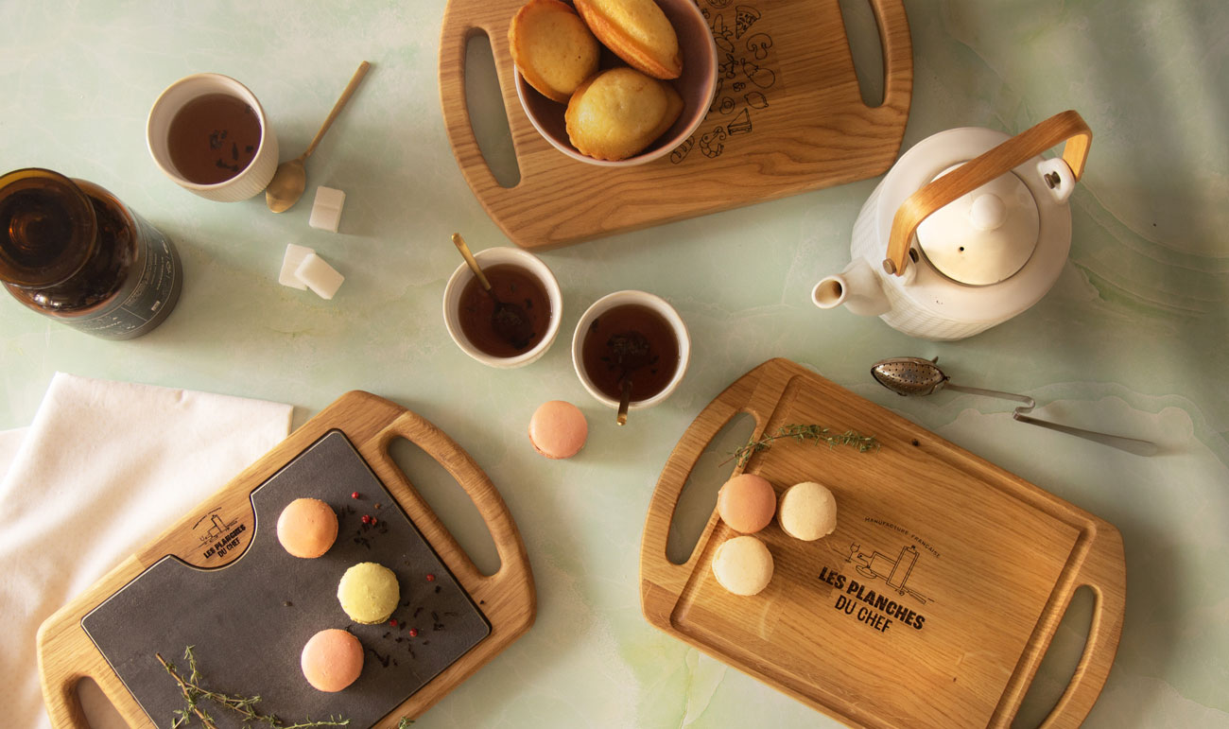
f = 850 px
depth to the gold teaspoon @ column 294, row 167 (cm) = 63.6
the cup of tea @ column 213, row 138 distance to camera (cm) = 60.4
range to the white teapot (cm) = 50.5
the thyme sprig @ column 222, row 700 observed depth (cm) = 56.8
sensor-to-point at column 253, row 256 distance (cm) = 64.1
